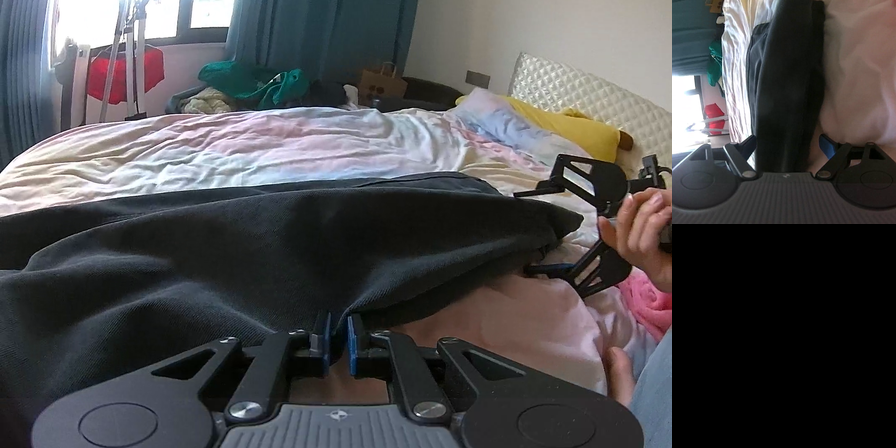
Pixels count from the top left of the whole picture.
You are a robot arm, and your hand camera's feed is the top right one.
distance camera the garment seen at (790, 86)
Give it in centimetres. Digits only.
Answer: 11.3
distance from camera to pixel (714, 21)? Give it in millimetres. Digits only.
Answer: 1202
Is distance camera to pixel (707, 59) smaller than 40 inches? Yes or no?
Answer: No.
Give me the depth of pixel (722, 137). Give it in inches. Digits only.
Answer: 54.2
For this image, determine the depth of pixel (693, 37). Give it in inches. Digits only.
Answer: 44.7
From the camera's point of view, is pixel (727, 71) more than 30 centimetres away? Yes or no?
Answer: Yes.
